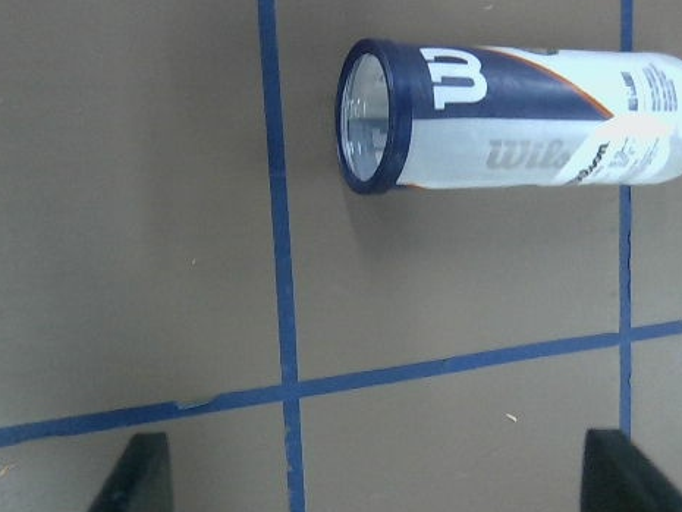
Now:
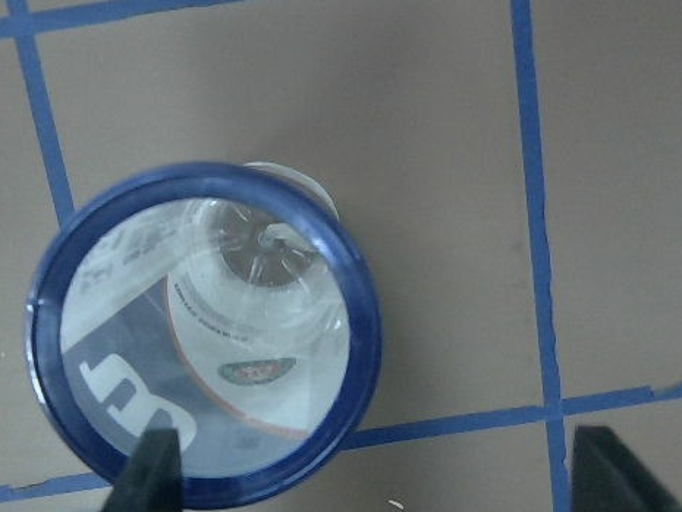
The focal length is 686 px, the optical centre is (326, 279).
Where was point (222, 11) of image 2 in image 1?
out of view
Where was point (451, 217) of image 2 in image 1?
hidden
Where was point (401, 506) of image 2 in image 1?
[513, 420]
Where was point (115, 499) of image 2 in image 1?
on the gripper
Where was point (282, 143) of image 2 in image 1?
hidden
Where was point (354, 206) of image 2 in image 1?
hidden
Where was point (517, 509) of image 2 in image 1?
[594, 422]
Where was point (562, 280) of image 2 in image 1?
[637, 232]
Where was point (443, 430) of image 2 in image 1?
[550, 352]
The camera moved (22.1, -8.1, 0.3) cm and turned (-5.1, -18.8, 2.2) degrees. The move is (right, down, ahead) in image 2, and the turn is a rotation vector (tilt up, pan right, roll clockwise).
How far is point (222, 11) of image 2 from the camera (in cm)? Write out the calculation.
Same point in image 1: out of view, so can't triangulate
Depth ≈ 33.4 cm
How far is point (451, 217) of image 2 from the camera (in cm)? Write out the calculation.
Same point in image 1: hidden, so can't triangulate
Depth ≈ 35.6 cm
